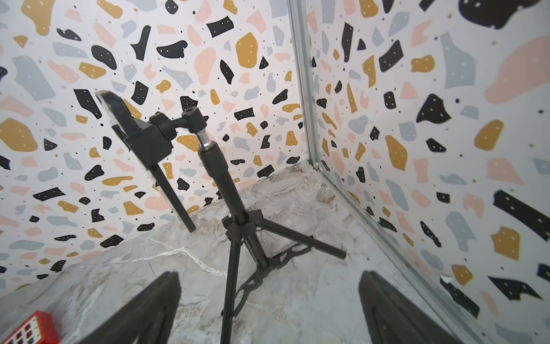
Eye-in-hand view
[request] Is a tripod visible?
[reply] Yes
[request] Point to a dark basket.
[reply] This image doesn't seem to have a dark basket in it.
